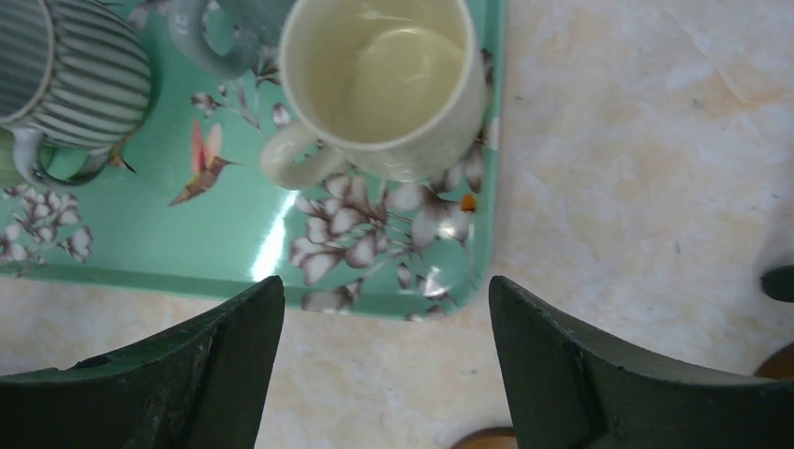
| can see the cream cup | Yes |
